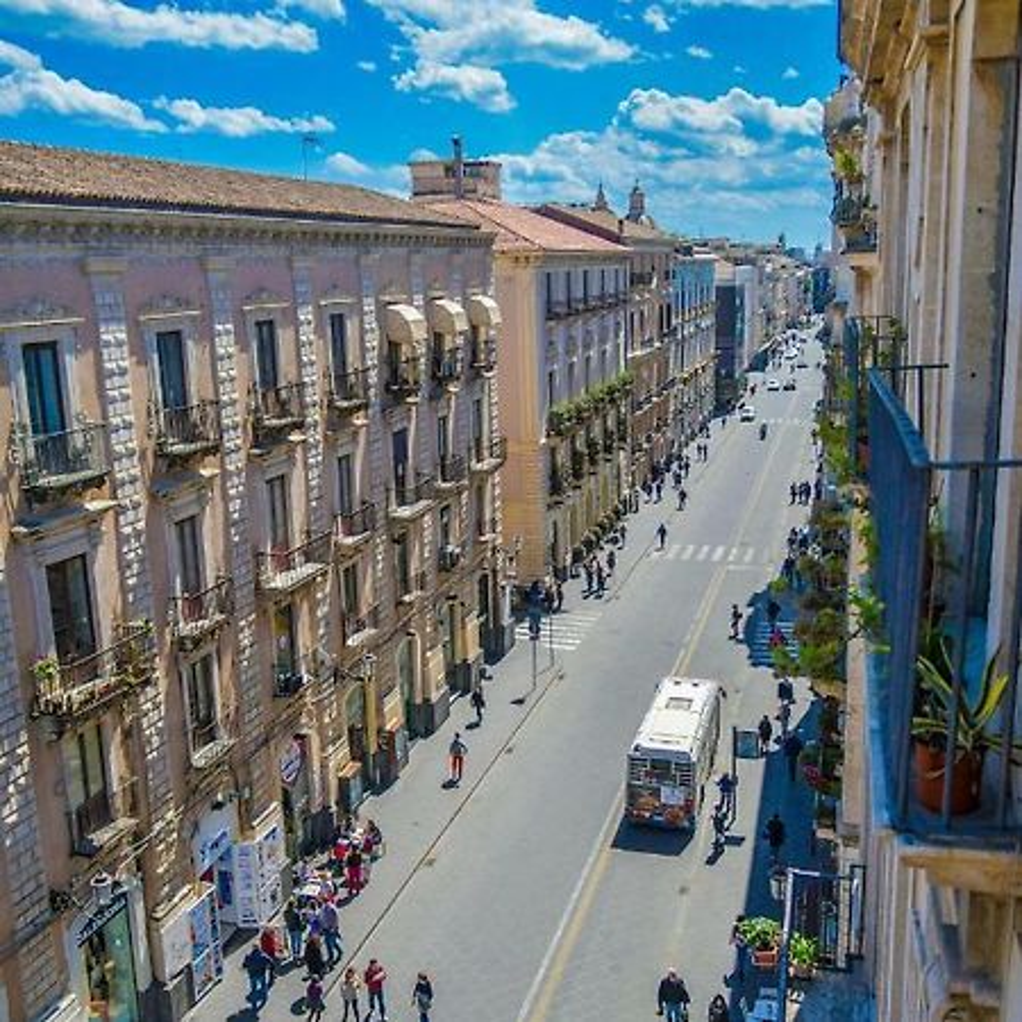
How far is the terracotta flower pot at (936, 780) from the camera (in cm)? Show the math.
Edges: (933, 745), (933, 813)
Actual size: about 29.6 cm
Size in pixels = 813 - 745 = 68 px
Focal length: about 1150 px
Distance = focal length * actual size / size in pixels = 1150 * 29.6 / 68 = 500.6 cm
